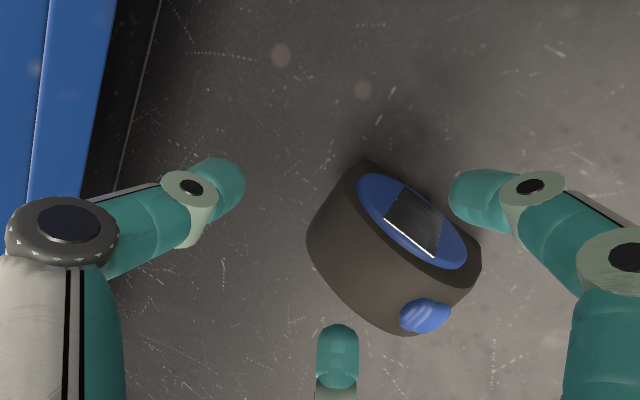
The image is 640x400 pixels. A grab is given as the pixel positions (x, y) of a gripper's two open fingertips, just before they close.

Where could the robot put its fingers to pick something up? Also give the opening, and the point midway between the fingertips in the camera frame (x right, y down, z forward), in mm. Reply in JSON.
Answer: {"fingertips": [[358, 317], [446, 167]], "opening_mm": 81, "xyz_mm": [33, 21, 151]}

